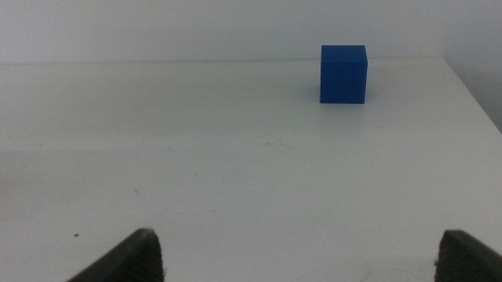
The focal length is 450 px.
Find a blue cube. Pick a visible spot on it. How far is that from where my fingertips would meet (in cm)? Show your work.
Where the fingertips would meet: at (297, 263), depth: about 11.9 cm
Blue cube: at (343, 74), depth: about 49.6 cm
Ahead = object depth - fingertip depth = 49.6 - 11.9 = 37.7 cm
Right of the fingertips: about 7.3 cm
Down from the fingertips: about -10.4 cm
Straight-line distance = sqrt(ahead^2 + right^2 + down^2) = sqrt(37.7^2 + 7.3^2 + (-10.4)^2) = 39.8 cm
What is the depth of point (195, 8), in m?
0.613
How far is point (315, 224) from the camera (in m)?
0.345
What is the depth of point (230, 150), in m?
0.440
